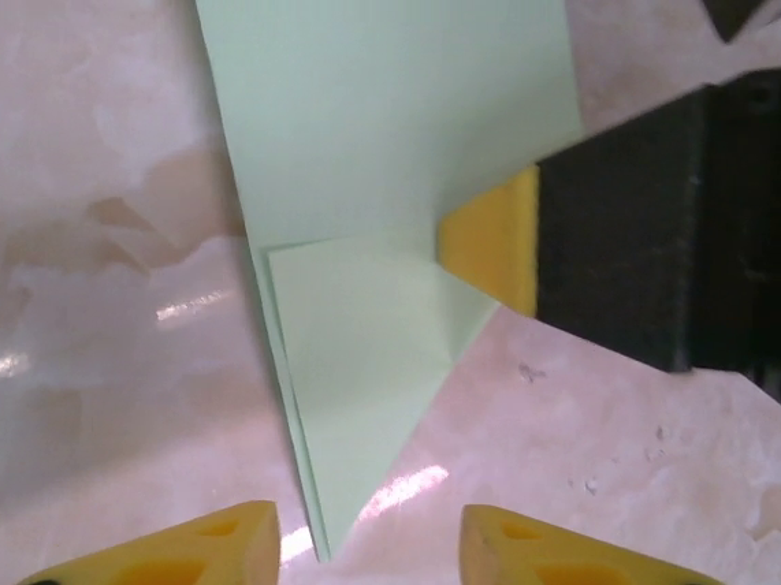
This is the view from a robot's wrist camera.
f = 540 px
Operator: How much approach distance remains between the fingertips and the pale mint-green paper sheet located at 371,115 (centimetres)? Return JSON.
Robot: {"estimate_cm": 10.4}
